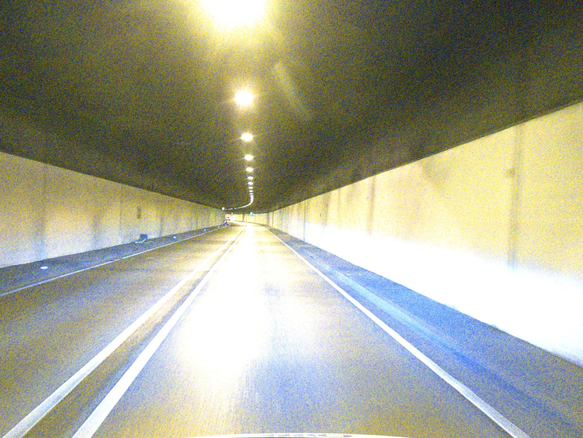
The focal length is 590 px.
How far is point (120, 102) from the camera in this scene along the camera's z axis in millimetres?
17876

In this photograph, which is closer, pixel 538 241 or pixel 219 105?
pixel 538 241

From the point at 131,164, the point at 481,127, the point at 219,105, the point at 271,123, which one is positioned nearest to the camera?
the point at 481,127

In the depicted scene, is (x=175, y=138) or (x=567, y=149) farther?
(x=175, y=138)

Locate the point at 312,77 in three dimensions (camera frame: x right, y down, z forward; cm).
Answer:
(52, -329, 1440)

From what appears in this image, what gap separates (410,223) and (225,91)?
20.9ft

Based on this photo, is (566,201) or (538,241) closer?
(566,201)

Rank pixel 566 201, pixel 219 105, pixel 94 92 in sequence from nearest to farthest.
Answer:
pixel 566 201, pixel 94 92, pixel 219 105

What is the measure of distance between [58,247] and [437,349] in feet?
47.1

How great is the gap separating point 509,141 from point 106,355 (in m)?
5.81

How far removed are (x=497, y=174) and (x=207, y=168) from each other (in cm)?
3386

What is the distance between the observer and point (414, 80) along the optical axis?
13224 mm

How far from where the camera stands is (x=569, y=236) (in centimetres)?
644

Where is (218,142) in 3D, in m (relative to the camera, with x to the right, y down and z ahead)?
(-3.34, -3.30, 26.64)

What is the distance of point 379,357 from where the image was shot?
696 cm

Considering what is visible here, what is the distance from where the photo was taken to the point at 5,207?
14.3 meters

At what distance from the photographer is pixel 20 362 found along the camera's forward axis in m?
6.31

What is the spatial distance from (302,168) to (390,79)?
2518cm

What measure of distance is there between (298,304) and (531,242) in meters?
5.13

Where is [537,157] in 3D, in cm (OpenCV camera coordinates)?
(300, -72, 727)

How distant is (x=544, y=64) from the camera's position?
23.6 ft

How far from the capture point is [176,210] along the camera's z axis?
45.2m

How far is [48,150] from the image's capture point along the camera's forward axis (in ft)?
56.1
